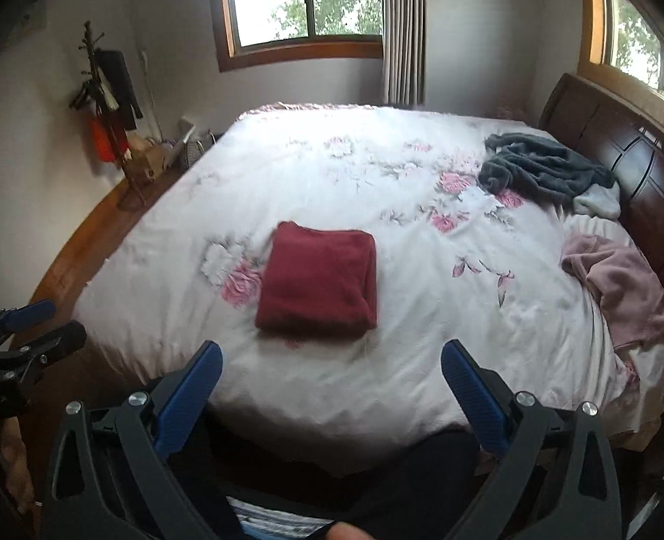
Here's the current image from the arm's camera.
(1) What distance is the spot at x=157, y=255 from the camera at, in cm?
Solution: around 69.3 cm
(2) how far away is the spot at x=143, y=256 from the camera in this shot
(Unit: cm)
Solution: around 69.3 cm
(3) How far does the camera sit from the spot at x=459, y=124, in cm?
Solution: around 124.6 cm
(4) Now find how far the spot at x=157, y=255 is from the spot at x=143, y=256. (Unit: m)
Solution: around 0.061 m
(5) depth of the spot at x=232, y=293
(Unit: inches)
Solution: around 23.5 in
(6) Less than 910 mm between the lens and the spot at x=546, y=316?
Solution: yes
